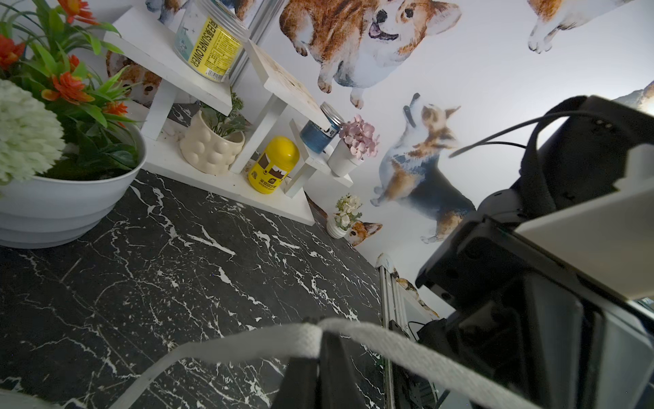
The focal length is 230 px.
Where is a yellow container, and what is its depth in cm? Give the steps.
Pixel: (278, 159)
Edge pixels: (255, 189), (291, 141)
Size in the image = sqrt((291 - 255)^2 + (189 - 141)^2) = 60 px
Physical size: about 12.9 cm
Depth = focal length * physical size / size in the image = 230 * 12.9 / 60 = 49.5 cm
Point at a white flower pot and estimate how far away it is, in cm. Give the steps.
Pixel: (343, 162)
Edge pixels: (333, 151), (352, 169)
Size in the image = sqrt((352 - 333)^2 + (169 - 151)^2) = 26 px
Physical size: about 5.5 cm
Depth = focal length * physical size / size in the image = 230 * 5.5 / 26 = 48.7 cm
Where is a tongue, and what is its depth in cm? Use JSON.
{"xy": [375, 31], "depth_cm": 58.5}
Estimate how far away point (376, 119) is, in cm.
65.0
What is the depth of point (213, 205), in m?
0.428
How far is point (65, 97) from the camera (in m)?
0.179
